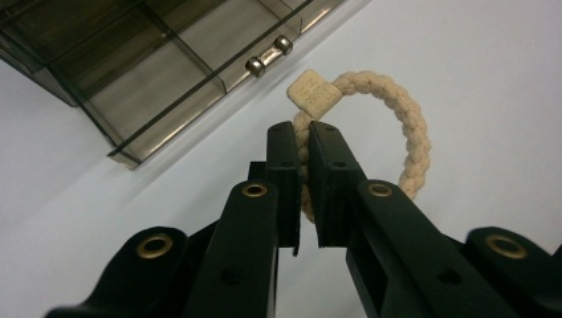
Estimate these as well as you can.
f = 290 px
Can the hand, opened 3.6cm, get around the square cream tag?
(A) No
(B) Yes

(B)

